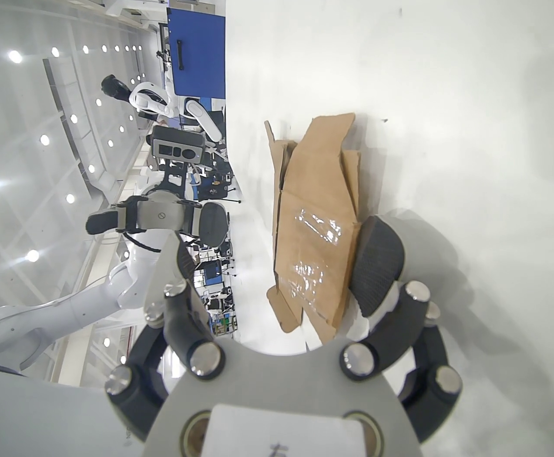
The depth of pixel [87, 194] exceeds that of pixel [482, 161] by 445.8 centimeters.
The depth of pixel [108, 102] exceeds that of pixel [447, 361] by 486.5 centimeters.
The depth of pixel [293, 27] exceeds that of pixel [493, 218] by 9.8 centimeters.
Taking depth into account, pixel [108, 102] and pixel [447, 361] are 722.8 centimeters apart.
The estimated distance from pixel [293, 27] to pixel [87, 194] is 608.5 centimeters.
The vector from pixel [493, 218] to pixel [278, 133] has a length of 19.0 centimeters.
